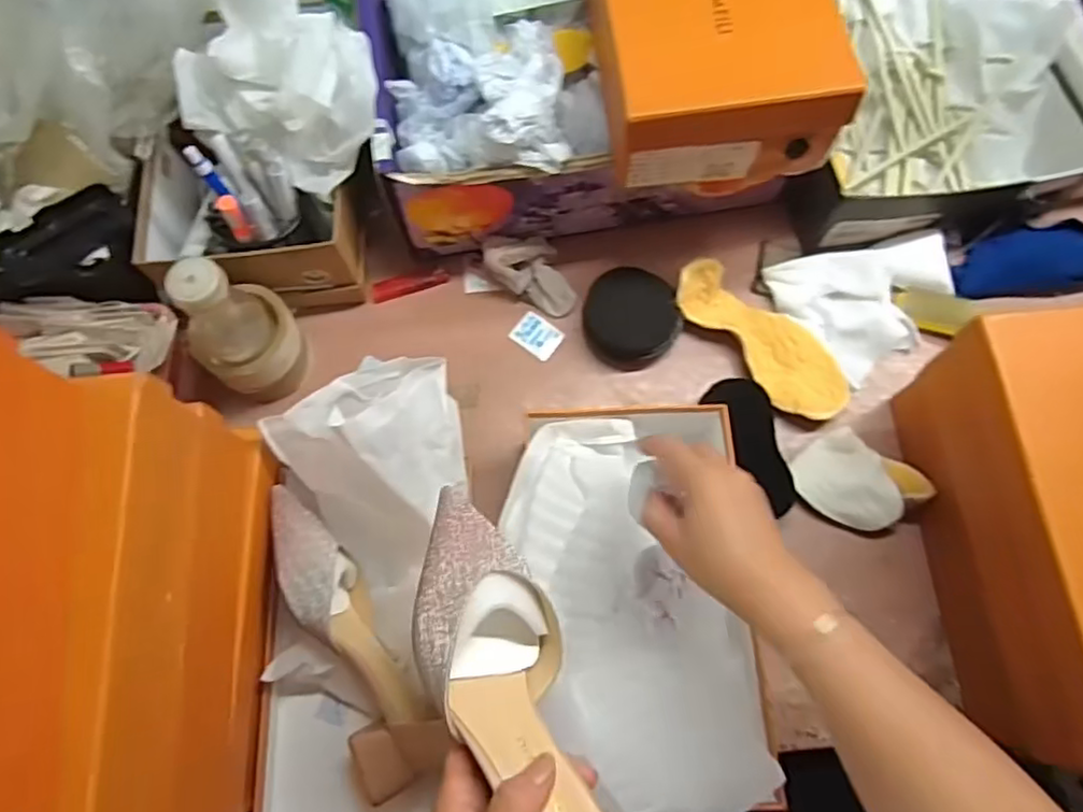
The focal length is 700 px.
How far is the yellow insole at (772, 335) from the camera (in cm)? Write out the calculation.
Opposite edges: (684, 266), (839, 415)
Real size across the line of sight ~ 20.0 cm
Size in the image = sqrt((839 - 684)**2 + (415 - 266)**2) = 215 px
Distance from the camera = focal length * real size / size in the image = 700 * 20.0 / 215 = 65.1 cm
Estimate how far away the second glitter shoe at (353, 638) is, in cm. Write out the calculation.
Opposite edges: (286, 484), (407, 789)
Real size across the line of sight ~ 26.3 cm
Size in the image = sqrt((407 - 286)**2 + (789 - 484)**2) = 328 px
Distance from the camera = focal length * real size / size in the image = 700 * 26.3 / 328 = 56.1 cm
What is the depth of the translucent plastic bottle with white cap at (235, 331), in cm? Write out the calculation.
Opposite edges: (168, 269), (298, 386)
Real size across the line of sight ~ 15.4 cm
Size in the image = sqrt((298 - 168)**2 + (386 - 269)**2) = 175 px
Distance from the camera = focal length * real size / size in the image = 700 * 15.4 / 175 = 61.6 cm
